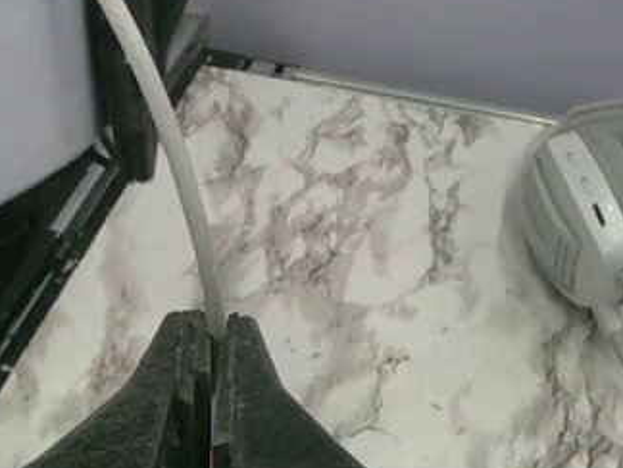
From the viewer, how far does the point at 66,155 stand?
108mm

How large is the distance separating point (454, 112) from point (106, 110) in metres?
0.575

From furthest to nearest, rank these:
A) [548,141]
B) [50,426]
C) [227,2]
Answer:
[227,2]
[548,141]
[50,426]

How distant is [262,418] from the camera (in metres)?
0.093

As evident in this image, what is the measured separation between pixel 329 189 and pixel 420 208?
6.5 cm

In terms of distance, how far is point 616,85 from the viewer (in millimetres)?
687

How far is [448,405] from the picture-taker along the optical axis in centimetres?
48.2

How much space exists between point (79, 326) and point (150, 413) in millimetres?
433

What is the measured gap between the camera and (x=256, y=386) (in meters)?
0.105

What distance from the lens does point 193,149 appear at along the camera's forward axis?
0.629m

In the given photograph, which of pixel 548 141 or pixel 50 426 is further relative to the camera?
pixel 548 141

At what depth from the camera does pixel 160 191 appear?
59.5 cm

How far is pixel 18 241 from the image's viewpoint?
21.52 inches

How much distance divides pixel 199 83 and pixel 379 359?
30.2cm

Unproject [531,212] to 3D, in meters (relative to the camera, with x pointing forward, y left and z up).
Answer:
(0.518, -0.133, 0.013)

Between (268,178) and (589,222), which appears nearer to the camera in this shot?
(589,222)

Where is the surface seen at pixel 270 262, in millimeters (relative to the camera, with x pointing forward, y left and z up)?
(552, 28, -19)

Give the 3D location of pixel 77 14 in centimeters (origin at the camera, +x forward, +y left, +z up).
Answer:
(10.9, 3.1, 2.9)

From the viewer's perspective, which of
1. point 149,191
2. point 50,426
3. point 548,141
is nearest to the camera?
point 50,426

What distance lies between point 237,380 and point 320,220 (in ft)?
1.561

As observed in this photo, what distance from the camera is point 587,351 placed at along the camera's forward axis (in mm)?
514

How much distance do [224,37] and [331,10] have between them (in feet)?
0.354

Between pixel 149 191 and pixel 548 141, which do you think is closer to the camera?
pixel 548 141
